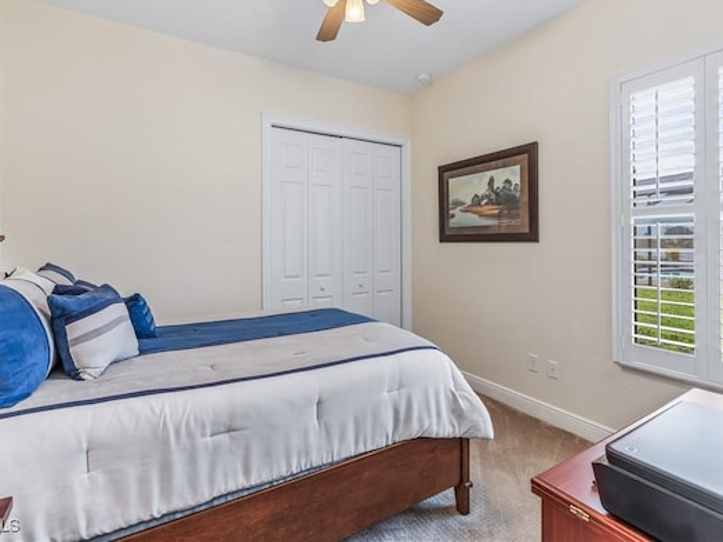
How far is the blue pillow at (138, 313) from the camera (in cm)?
185.6
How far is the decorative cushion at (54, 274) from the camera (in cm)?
208.6
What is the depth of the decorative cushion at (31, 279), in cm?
169.2
